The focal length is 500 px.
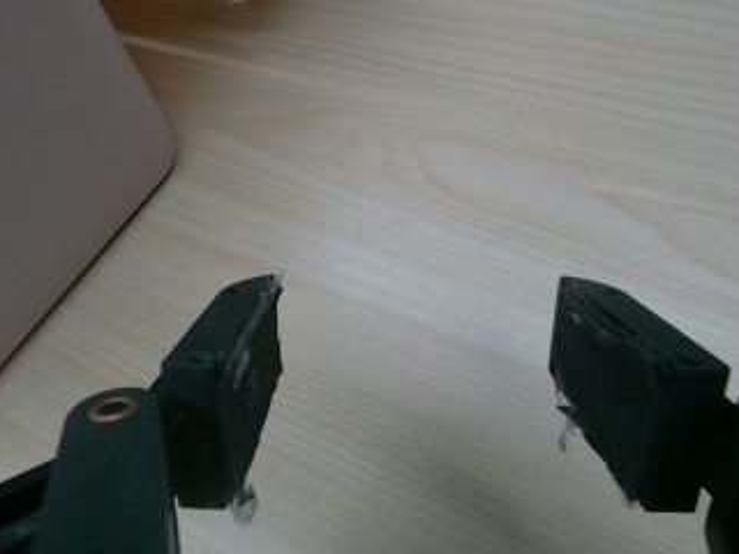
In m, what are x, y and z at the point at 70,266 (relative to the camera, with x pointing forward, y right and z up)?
(0.173, -0.103, 0.004)

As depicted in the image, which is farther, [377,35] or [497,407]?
[377,35]

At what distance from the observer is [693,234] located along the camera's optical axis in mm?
163

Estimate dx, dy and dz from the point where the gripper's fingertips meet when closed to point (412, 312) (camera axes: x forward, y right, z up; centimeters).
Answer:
(4.7, 0.4, -0.5)

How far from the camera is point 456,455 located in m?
0.14

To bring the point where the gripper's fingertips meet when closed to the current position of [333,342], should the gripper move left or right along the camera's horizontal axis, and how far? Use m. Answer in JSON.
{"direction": "left", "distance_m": 0.020}

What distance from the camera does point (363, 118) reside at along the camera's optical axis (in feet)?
0.68

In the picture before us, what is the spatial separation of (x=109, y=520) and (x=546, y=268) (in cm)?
14.3

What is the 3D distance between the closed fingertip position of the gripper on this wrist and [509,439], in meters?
0.05

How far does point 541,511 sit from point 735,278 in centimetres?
9.5

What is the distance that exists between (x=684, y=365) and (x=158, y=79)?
245 mm

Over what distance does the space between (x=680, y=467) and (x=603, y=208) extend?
11.9 cm

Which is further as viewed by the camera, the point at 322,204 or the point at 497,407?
the point at 322,204

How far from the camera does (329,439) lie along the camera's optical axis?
0.466 ft

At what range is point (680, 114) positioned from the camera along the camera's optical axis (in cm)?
18.9

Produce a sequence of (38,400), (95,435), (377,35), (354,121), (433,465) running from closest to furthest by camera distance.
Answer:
1. (95,435)
2. (433,465)
3. (38,400)
4. (354,121)
5. (377,35)

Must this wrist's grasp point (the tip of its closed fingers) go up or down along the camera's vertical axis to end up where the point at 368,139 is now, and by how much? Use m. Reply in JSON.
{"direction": "up", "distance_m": 0.061}

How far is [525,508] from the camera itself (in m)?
0.13

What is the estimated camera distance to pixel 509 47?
22.0 centimetres

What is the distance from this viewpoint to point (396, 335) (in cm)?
15.6

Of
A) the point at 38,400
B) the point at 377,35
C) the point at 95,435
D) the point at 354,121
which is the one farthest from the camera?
the point at 377,35

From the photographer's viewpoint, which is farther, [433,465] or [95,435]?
[433,465]

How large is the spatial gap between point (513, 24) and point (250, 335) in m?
0.21

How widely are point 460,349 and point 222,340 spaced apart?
9.3 cm

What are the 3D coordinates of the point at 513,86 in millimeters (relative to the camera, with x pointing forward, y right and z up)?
(207, 60, 79)

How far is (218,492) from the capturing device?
7.0 centimetres

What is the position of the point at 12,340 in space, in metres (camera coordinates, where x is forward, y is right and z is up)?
(0.163, -0.116, -0.021)
